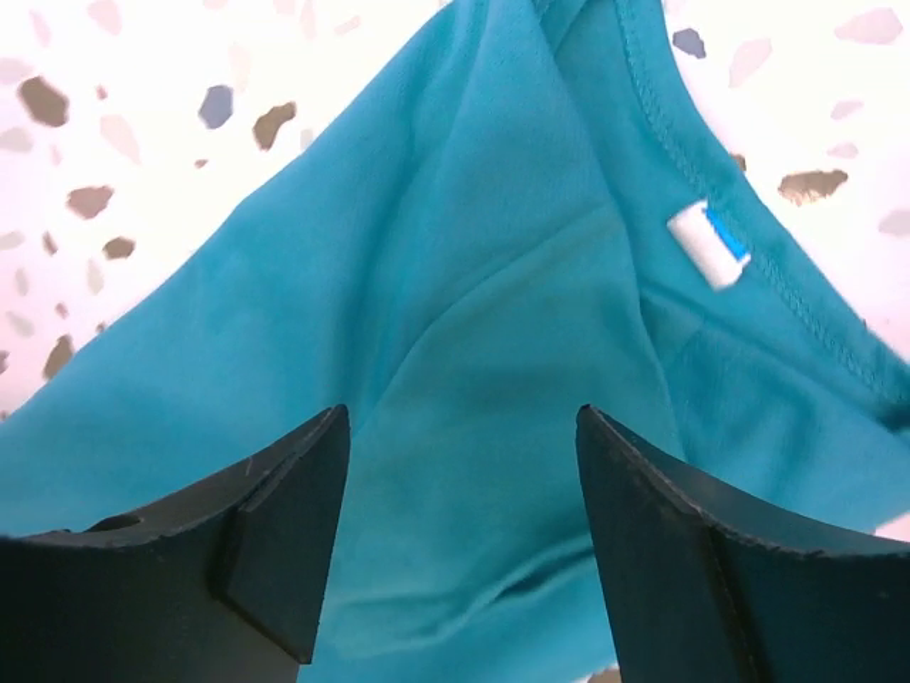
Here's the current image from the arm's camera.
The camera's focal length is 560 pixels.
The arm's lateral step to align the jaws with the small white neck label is 74 millimeters to the right.
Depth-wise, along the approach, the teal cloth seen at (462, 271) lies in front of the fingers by 50 millimeters.
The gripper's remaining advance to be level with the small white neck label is 57 millimeters.
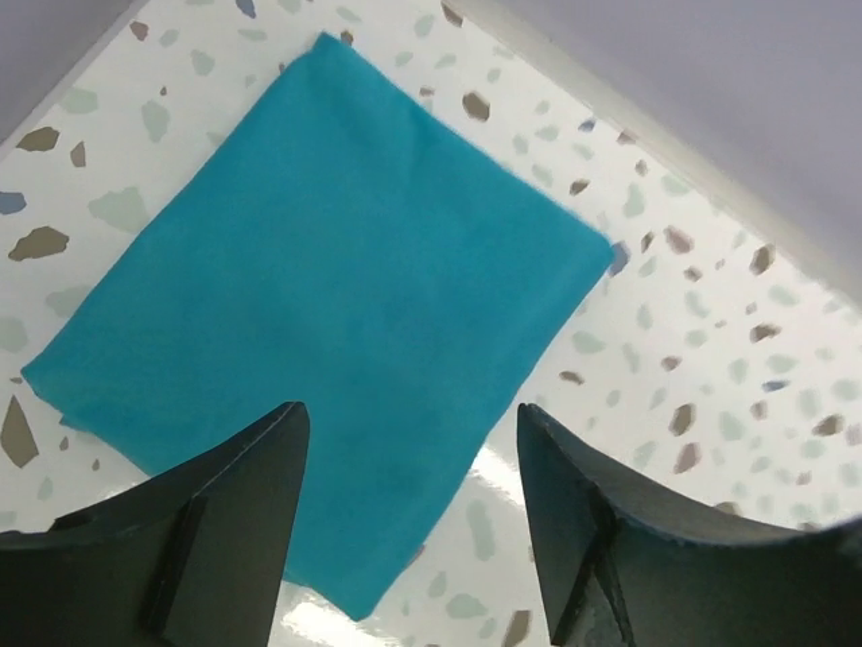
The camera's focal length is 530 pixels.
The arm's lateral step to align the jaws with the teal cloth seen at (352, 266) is 35 millimeters to the left.
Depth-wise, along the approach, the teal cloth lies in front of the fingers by 118 millimeters.
